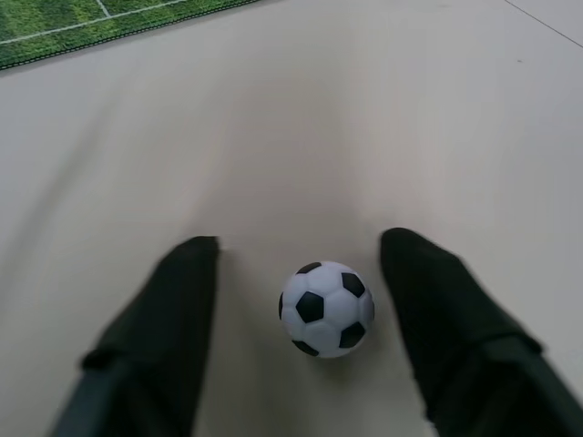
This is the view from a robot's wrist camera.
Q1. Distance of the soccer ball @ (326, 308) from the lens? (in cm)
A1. approximately 8.2 centimeters

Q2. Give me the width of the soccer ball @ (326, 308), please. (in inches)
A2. approximately 0.9 inches

